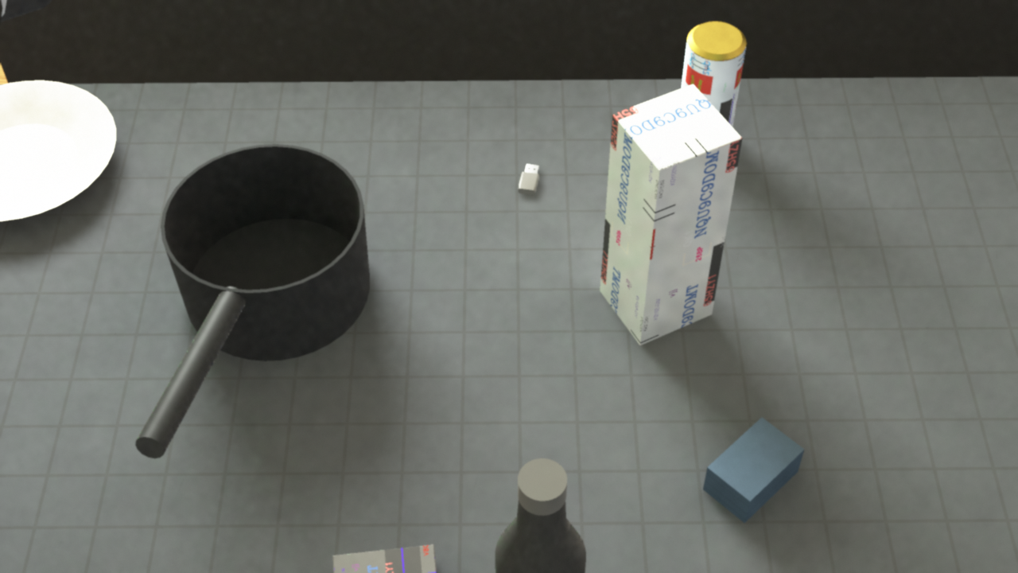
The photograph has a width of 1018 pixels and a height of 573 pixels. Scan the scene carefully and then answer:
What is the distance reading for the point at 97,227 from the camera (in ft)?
4.183

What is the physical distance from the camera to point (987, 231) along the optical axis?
126.5 centimetres

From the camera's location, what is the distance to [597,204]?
50.78 inches

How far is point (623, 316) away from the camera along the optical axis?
1191mm

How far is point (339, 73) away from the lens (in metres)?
1.729

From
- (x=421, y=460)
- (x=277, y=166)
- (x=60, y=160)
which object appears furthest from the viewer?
(x=60, y=160)

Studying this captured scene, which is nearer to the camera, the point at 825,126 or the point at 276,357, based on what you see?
the point at 276,357

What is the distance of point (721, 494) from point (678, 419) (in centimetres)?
8.5

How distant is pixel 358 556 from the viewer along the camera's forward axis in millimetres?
1023

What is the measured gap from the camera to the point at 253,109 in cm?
137.6

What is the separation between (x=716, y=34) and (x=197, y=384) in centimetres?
55.9

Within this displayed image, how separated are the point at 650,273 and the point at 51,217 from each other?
57.2 centimetres

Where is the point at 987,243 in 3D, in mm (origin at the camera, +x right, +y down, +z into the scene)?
(438, -39, 1256)

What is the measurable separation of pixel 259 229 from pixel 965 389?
2.098 feet

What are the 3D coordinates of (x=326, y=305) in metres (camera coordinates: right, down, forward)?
(-0.153, 0.016, 1.146)

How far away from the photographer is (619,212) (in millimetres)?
1117

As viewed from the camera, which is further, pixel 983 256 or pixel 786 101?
pixel 786 101
